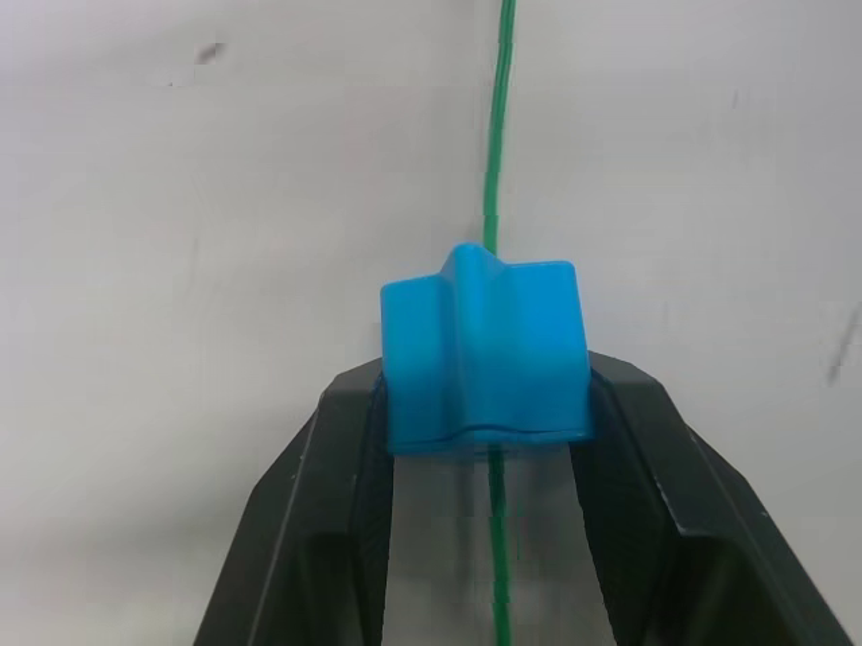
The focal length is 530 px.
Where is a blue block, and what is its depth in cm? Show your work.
Location: (486, 362)
Edge pixels: (383, 353), (585, 338)
Size in the image = sqrt((585 - 383)**2 + (353 - 338)**2) = 203 px
Actual size ~ 3.1 cm
Depth = focal length * actual size / size in the image = 530 * 3.1 / 203 = 8.1 cm
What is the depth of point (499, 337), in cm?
7.8
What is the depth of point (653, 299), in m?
0.110
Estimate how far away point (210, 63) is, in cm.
14.8
